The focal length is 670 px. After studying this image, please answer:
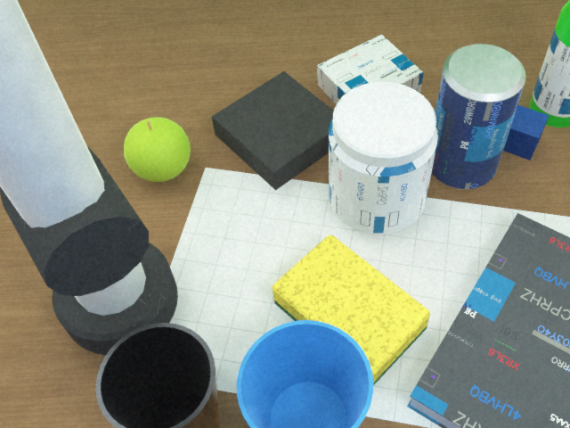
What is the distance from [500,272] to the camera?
53.8cm

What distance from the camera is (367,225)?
57.7 centimetres

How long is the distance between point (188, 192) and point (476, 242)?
267mm

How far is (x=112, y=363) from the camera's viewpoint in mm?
440

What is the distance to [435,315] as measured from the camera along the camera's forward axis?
0.545 metres

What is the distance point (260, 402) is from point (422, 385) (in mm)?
119

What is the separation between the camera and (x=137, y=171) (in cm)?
61.4

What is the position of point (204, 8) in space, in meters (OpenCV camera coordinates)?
(-0.093, -0.238, 0.785)

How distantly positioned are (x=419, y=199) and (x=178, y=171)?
220 mm

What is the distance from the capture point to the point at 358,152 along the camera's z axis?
51.1cm

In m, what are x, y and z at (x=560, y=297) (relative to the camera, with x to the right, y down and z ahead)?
(0.218, 0.066, 0.522)

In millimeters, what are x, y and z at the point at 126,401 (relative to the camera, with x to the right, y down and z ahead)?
(-108, 127, 462)

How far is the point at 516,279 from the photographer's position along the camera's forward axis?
0.534m

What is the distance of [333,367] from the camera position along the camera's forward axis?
0.490 meters

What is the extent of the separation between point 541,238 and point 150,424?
0.346 meters

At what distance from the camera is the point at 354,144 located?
1.683 feet

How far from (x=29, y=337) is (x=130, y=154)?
0.576ft
